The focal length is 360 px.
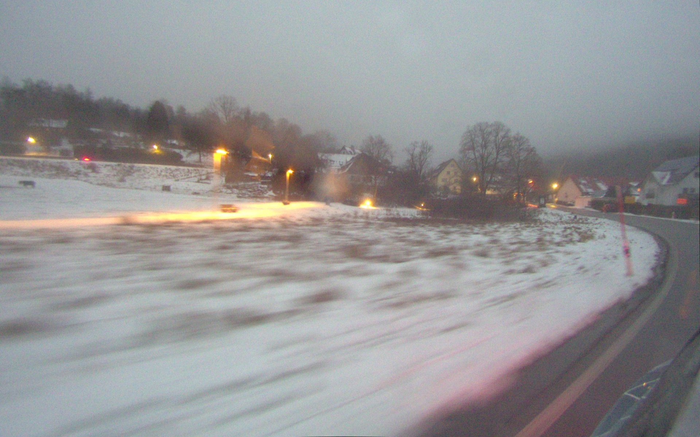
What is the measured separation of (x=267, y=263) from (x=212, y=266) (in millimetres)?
1199

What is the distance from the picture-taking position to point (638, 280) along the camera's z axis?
8.13 m

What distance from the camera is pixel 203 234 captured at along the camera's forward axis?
47.5 feet

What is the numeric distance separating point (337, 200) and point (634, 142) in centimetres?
6608

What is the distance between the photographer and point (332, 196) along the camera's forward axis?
7274cm

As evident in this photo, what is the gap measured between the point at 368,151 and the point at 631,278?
216 feet

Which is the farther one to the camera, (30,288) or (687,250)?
(687,250)

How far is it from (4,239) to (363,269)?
31.9 feet

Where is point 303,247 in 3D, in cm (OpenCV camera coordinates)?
(-126, 97, 1101)

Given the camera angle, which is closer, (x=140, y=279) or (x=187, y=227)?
(x=140, y=279)

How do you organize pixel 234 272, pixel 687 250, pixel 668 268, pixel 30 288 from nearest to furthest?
pixel 30 288 < pixel 234 272 < pixel 668 268 < pixel 687 250

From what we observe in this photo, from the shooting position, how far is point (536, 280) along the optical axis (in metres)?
7.97

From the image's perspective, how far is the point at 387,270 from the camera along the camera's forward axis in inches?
310

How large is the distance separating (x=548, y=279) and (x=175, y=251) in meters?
9.16

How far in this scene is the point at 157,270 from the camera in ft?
22.0

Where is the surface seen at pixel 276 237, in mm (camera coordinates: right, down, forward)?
(-2469, 821, 12977)

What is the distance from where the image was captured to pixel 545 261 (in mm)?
10081

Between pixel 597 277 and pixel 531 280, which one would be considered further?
pixel 597 277

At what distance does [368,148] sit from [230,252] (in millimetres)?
63623

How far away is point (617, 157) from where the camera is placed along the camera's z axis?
9.30 meters

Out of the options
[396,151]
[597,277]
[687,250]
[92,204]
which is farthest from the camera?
[396,151]

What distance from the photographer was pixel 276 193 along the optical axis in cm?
7063

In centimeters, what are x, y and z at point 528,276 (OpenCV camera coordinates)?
(417, 137, 826)
